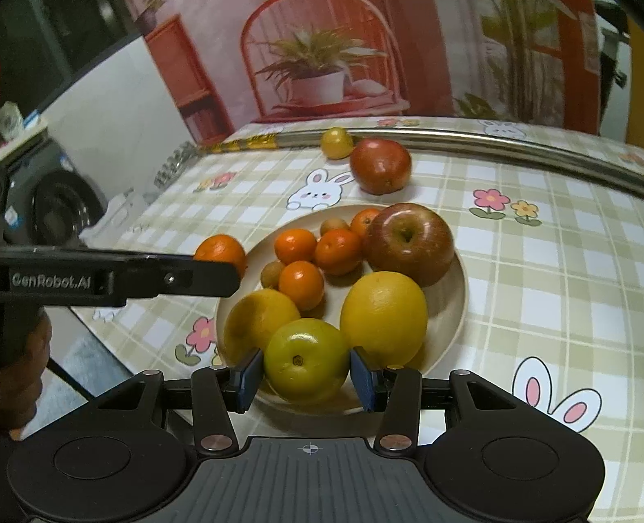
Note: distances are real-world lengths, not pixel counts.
Q: dist the spot at pixel 285,328 to the spot at pixel 207,318?
A: 17.1cm
Q: Give me the depth of the spot at pixel 285,328.
A: 13.5cm
Q: Based on this photo, what's the distance between the spot at pixel 303,178 and the spot at pixel 63,221?
A: 144.8cm
Q: Compute the depth difference, the spot at pixel 63,221 minus the spot at pixel 303,178.
A: 69.9cm
